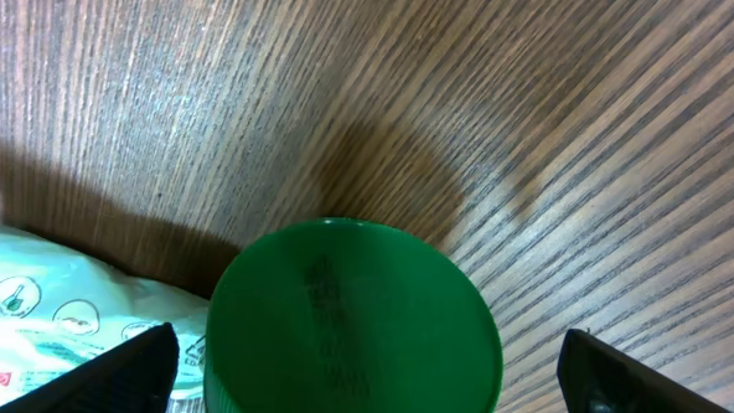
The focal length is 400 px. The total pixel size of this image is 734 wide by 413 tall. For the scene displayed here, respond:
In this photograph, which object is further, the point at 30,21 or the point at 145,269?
the point at 145,269

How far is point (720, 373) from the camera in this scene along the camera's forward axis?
0.14 m

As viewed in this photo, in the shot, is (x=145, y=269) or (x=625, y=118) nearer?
(x=625, y=118)

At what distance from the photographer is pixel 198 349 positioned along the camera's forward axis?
127mm

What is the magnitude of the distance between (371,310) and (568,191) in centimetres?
5.9

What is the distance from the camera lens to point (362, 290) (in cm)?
9.4

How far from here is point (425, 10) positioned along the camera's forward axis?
83 millimetres

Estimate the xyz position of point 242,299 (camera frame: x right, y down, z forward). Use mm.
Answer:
(-27, 20, 86)

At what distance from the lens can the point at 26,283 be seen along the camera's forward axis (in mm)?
117

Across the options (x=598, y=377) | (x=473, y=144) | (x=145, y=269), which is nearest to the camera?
(x=598, y=377)

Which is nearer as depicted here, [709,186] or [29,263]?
[709,186]

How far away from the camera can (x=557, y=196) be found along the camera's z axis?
104mm

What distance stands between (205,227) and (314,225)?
0.141 ft

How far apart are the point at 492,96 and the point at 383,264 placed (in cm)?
4.8

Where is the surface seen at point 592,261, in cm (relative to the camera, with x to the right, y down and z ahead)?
(6.5, 1.6, 11.5)

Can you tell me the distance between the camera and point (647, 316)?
0.12 meters

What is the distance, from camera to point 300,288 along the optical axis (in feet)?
0.30

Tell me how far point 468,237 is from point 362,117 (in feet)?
0.15

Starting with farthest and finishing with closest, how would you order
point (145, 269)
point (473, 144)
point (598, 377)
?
point (145, 269) → point (473, 144) → point (598, 377)

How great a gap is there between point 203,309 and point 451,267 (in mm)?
80

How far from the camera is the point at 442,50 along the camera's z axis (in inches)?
3.42

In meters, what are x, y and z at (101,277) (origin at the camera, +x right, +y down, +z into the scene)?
(-0.082, 0.022, 0.123)

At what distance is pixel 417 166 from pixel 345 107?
24 millimetres
